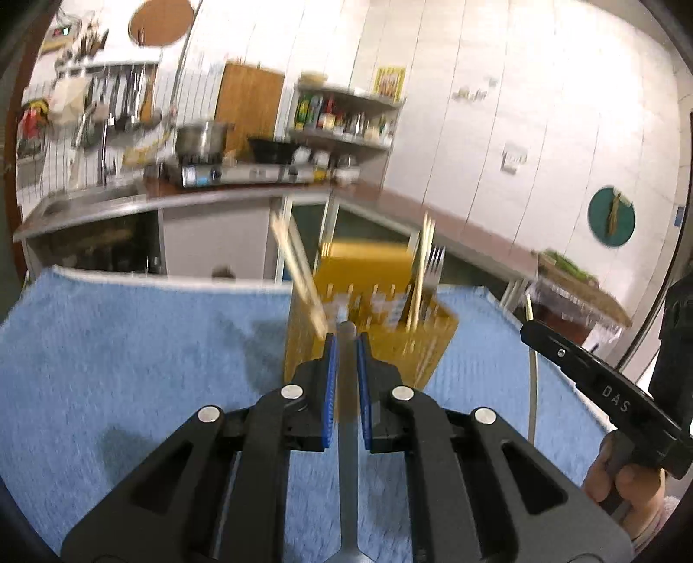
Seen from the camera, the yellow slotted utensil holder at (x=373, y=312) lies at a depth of 299 mm.
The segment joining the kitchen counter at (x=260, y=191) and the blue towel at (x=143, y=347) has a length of 935 mm.
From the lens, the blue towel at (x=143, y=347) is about 259 mm away.
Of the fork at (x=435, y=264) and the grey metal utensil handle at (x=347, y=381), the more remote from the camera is the fork.
